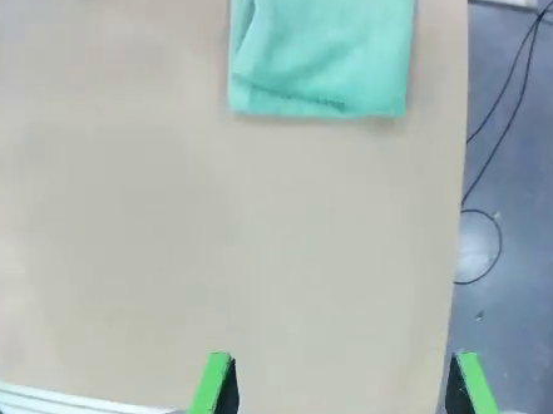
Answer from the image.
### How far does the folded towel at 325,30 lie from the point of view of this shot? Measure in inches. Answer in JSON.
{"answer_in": 16.3}

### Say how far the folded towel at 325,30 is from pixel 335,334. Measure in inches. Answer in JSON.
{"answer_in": 12.5}

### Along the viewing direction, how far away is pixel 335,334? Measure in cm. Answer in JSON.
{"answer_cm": 48.5}

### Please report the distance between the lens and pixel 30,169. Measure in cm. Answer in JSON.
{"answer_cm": 50.5}

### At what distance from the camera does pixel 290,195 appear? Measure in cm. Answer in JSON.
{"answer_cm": 47.0}

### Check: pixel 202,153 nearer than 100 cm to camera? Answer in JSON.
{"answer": true}

